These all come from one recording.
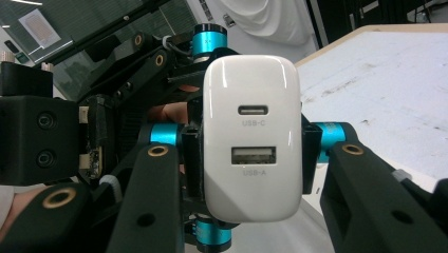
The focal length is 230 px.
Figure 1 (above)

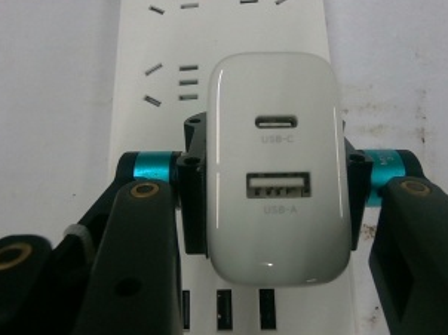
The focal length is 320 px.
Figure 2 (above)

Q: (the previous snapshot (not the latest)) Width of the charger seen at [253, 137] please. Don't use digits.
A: thirty-four millimetres
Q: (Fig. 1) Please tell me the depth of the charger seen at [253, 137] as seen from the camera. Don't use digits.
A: seventy-eight millimetres
